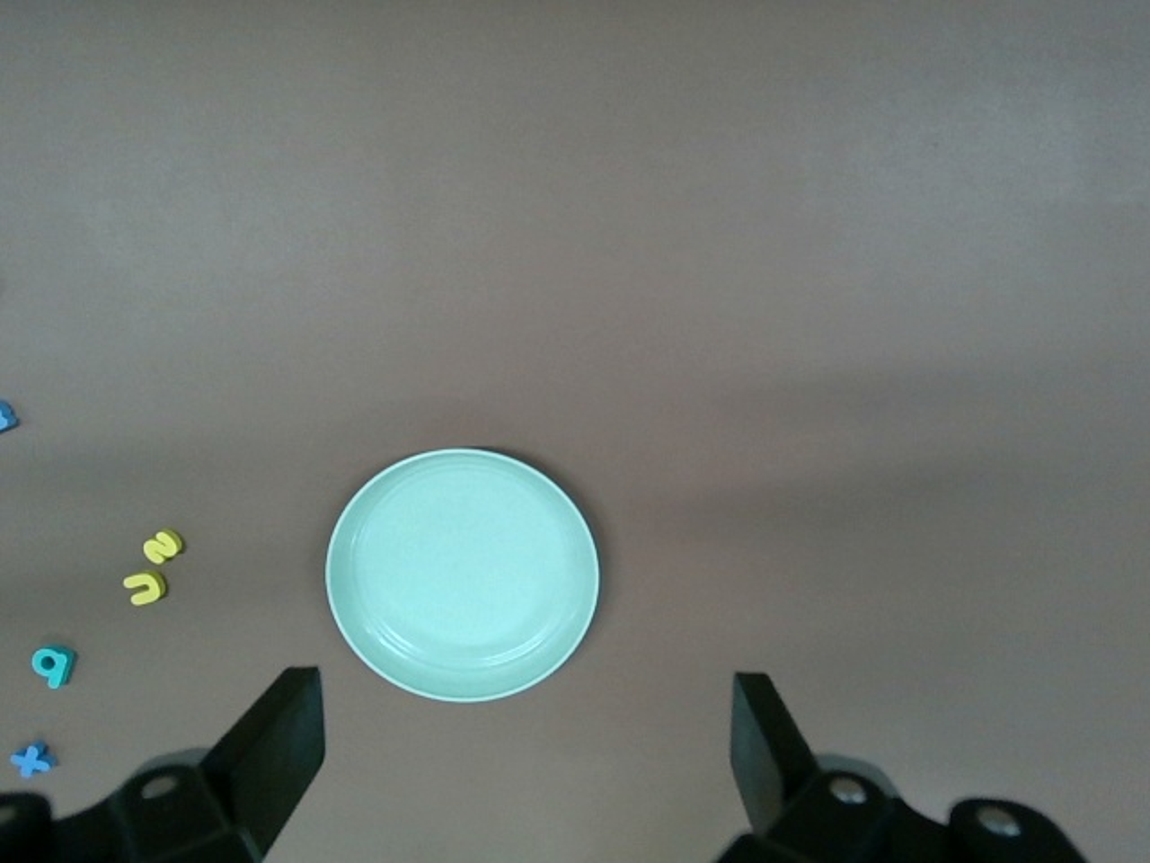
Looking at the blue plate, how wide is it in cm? 19.7
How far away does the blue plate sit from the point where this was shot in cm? 52.7
